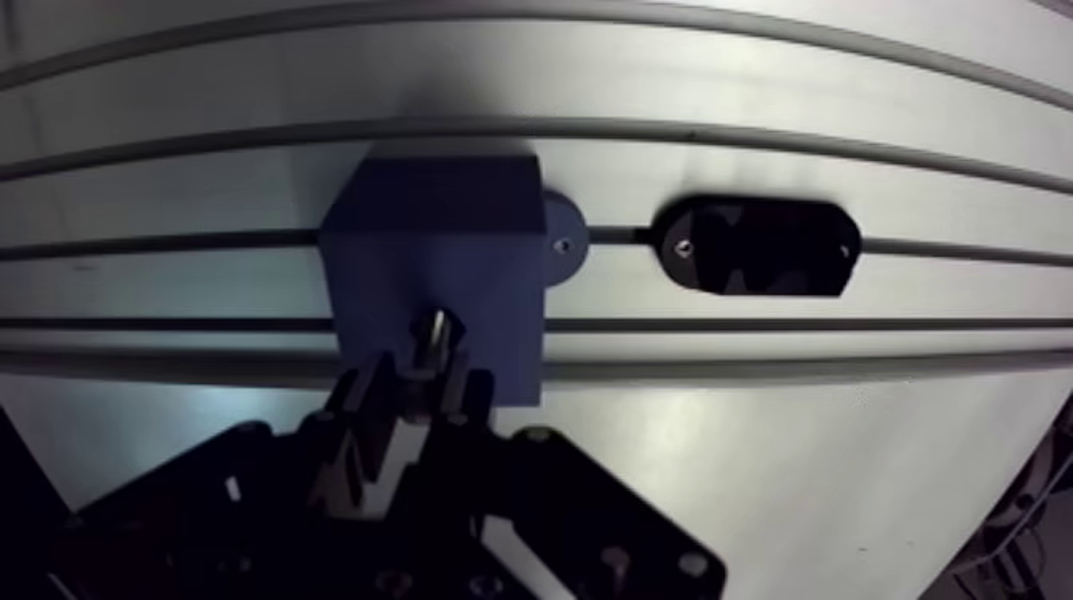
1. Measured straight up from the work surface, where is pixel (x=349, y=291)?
6.8 centimeters.
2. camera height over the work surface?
24.4 centimeters.
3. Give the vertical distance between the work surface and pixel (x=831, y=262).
3.0 centimeters.
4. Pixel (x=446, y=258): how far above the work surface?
6.8 centimeters.
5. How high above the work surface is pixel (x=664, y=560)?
18.7 centimeters.
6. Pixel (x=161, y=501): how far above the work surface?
17.7 centimeters.
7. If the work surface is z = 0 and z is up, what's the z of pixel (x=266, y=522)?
18.3 centimeters.
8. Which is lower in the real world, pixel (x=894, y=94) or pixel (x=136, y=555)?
Pixel (x=894, y=94).
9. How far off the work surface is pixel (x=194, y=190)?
0.0 centimeters.
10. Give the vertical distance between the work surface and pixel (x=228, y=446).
15.6 centimeters.
